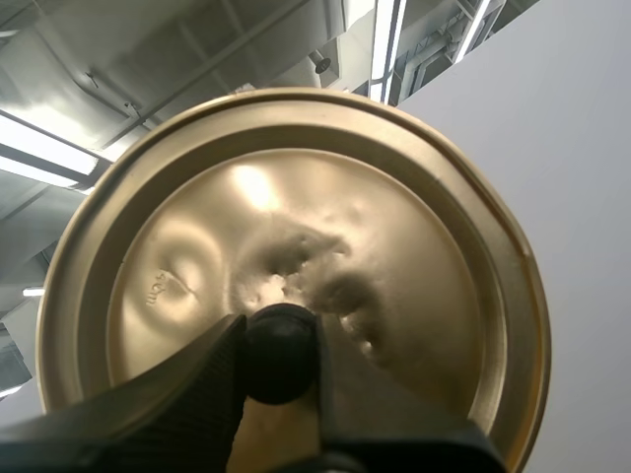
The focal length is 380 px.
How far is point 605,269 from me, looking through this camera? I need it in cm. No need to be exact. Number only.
34
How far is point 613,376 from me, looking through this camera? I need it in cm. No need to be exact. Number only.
33
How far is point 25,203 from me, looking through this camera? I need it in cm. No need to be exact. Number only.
213
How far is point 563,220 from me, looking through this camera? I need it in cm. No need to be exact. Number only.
35
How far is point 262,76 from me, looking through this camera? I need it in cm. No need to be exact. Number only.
200
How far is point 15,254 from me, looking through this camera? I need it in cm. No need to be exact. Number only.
237
